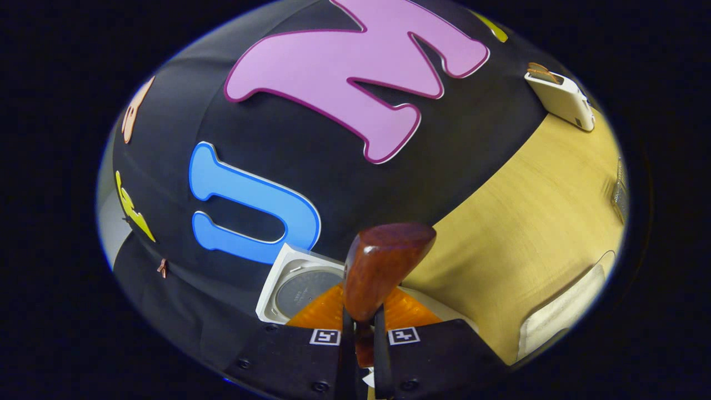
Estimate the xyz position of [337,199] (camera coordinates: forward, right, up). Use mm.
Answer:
(313, -34, 12)

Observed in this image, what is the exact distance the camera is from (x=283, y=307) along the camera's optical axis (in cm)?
29.4

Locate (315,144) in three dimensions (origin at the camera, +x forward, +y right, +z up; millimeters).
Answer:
(236, -58, 97)

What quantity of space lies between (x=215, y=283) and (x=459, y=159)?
684mm

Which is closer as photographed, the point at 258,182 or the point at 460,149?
the point at 258,182

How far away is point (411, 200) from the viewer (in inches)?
14.41

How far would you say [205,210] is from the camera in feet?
0.866

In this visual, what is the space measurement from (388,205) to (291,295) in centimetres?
28.8

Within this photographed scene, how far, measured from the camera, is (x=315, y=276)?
31.8 centimetres

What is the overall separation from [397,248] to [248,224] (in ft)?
1.108

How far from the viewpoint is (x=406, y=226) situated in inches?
2.87

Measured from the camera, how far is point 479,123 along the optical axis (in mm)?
257

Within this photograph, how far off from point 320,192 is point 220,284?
0.412m

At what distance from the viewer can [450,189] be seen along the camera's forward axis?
374 mm

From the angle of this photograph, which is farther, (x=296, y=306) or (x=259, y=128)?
(x=296, y=306)

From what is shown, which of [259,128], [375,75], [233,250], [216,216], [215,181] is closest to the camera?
[375,75]

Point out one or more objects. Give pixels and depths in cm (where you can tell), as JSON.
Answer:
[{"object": "container", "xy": [566, 305]}, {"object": "chopstick holder", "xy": [561, 100]}, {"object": "lid", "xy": [300, 285], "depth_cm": 30.6}, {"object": "spoon", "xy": [383, 267], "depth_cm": 6.7}]

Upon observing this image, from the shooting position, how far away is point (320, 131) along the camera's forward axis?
22.3 centimetres
